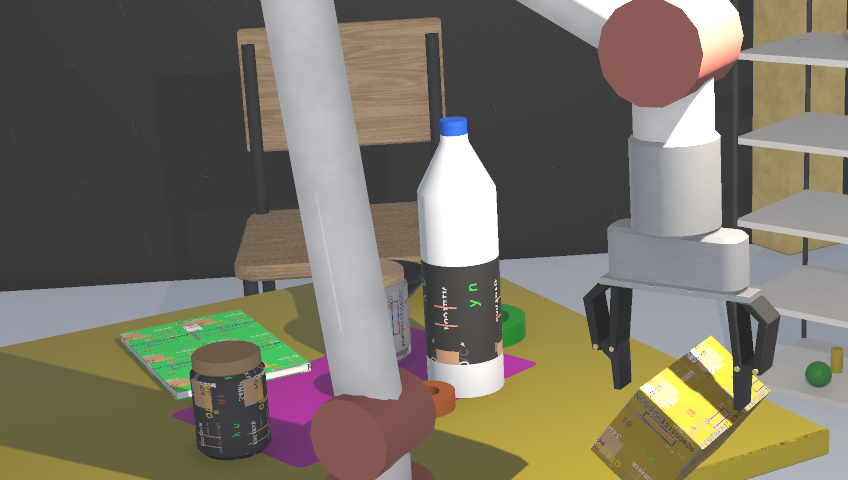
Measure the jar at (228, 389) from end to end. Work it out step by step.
True span ~ 12.3 cm
Opposite edges: (224, 341), (235, 459)
Span in the image = sqrt((235 - 224)**2 + (459 - 341)**2) = 119 px
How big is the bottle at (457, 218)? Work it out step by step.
True span ~ 31.7 cm
Opposite edges: (452, 117), (468, 397)
Span in the image = sqrt((468 - 452)**2 + (397 - 117)**2) = 280 px
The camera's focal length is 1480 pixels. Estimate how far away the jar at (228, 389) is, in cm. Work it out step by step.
Depth = focal length * true span / span in the image = 1480 * 12.3 / 119 = 153.0 cm
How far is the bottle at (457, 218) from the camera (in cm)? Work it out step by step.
Depth = focal length * true span / span in the image = 1480 * 31.7 / 280 = 167.6 cm
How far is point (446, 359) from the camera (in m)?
1.659
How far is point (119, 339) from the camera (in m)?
1.926
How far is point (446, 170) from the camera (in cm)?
161.0
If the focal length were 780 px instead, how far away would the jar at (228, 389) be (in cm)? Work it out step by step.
Depth = focal length * true span / span in the image = 780 * 12.3 / 119 = 80.6 cm
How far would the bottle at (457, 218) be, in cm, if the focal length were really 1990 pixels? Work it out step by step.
Depth = focal length * true span / span in the image = 1990 * 31.7 / 280 = 225.3 cm
